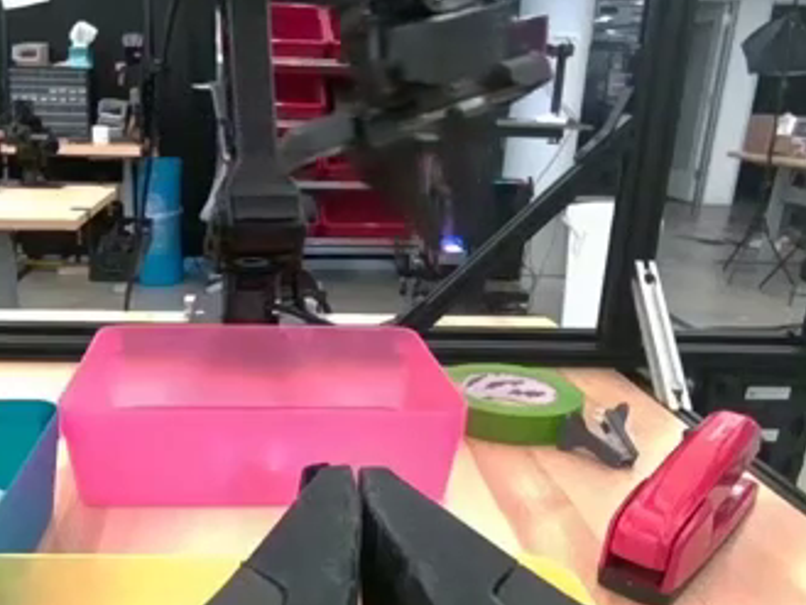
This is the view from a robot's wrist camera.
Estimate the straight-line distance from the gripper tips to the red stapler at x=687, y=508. About 0.372 meters from the red stapler at x=687, y=508.
